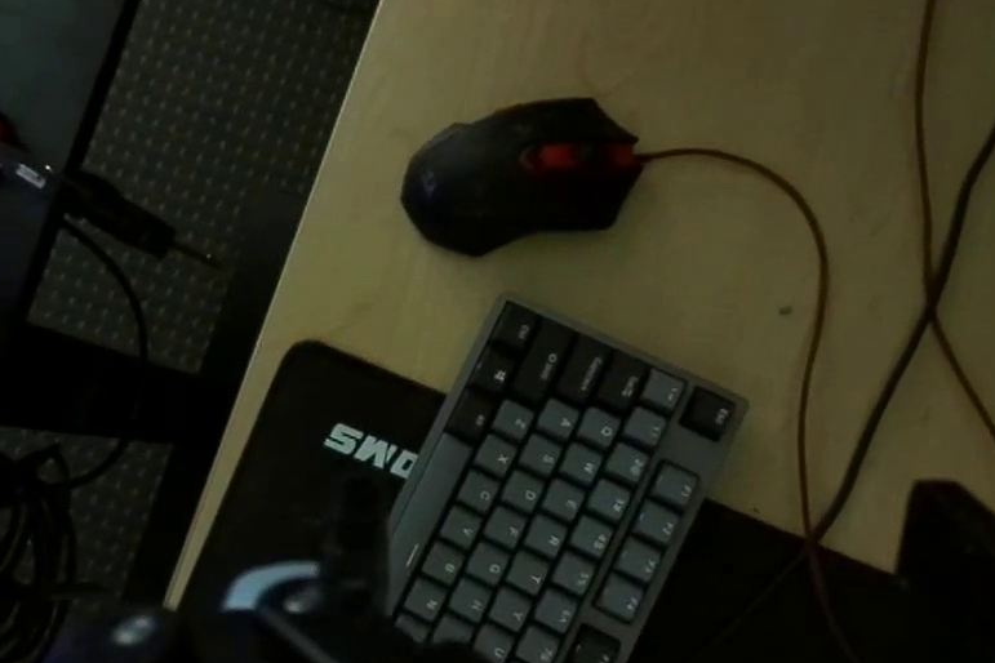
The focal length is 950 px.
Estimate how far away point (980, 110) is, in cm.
47.4
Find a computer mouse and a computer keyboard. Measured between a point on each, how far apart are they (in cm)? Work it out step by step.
Computer mouse: pixel (529, 170), depth: about 45.9 cm
Computer keyboard: pixel (574, 448), depth: about 44.8 cm
Offset across the image: about 13.6 cm
Depth offset = 45.9 - 44.8 = 1.1 cm
Total distance = sqrt(offset across the image^2 + depth offset^2) = sqrt(13.6^2 + 1.1^2) = 13.6 cm
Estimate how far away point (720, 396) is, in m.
0.443
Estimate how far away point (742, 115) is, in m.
0.486
